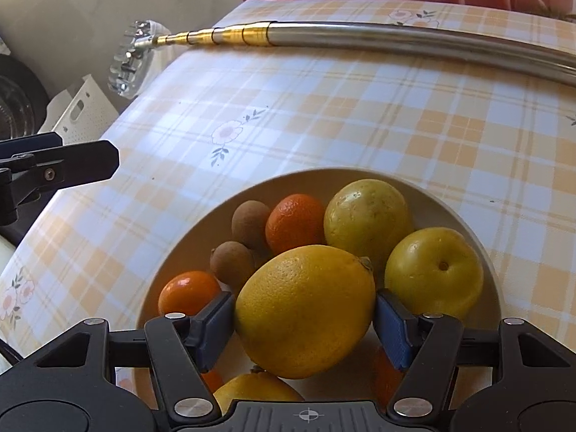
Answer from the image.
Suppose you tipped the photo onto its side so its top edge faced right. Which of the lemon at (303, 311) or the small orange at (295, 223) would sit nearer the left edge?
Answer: The lemon.
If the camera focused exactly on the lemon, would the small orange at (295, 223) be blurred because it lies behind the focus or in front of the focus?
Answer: Behind the focus.
